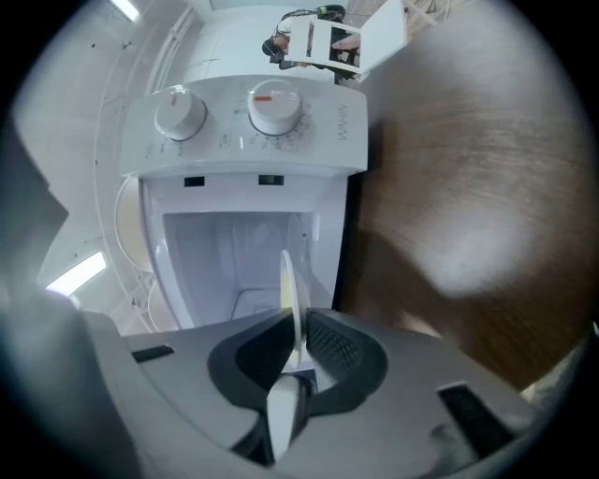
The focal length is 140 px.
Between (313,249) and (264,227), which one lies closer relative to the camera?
(313,249)

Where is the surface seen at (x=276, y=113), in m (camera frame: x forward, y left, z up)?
(0.077, 0.016, 0.082)

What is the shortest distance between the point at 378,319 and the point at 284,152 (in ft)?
0.563

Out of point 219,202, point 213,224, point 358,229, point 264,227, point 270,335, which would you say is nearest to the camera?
point 270,335

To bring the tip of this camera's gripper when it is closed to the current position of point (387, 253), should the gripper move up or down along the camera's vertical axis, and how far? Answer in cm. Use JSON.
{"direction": "up", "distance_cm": 3.8}

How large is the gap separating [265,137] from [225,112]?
3.9cm

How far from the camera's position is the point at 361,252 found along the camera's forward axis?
0.494 ft

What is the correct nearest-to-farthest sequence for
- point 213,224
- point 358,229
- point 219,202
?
point 219,202
point 358,229
point 213,224

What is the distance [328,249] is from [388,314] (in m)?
0.093

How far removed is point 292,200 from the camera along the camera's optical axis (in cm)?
14.1

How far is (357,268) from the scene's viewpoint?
15.8 centimetres

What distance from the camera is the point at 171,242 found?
13.3 centimetres

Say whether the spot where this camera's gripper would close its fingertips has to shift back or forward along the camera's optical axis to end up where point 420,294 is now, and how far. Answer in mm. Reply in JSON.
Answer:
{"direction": "back", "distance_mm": 31}

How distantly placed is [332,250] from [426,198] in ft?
0.360

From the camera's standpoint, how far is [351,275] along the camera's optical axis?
0.171m

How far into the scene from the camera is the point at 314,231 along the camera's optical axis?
162mm

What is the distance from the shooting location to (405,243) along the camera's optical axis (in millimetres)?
92

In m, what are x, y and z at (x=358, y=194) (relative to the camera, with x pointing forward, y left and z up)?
(0.154, -0.069, 0.049)

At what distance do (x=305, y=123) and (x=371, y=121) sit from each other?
0.266ft

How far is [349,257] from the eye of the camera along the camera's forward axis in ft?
0.582

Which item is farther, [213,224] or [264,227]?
[264,227]

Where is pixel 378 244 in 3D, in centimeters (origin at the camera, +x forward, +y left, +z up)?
(12.4, -7.4, -0.8)

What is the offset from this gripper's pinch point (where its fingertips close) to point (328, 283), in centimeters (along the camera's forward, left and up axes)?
(7.0, -4.3, -0.9)

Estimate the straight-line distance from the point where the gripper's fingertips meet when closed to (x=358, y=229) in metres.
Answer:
0.109

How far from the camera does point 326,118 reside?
9.4 centimetres

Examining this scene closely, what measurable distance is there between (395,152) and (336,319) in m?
0.136

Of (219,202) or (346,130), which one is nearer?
(346,130)
